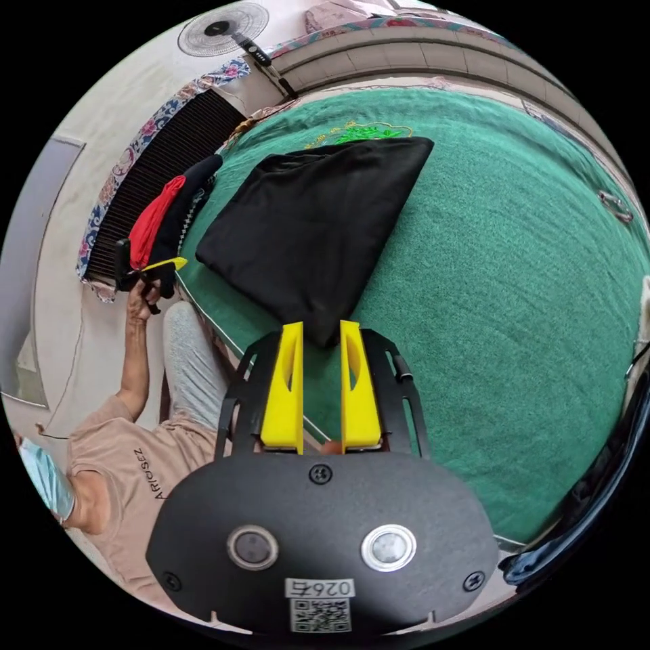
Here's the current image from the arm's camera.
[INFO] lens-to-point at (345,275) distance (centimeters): 21
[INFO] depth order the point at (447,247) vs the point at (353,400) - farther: point at (447,247)
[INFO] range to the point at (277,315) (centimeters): 25
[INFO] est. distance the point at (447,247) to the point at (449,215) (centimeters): 5
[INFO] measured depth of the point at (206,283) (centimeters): 39
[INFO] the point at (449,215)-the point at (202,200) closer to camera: point at (449,215)
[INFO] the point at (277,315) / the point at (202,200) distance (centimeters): 71
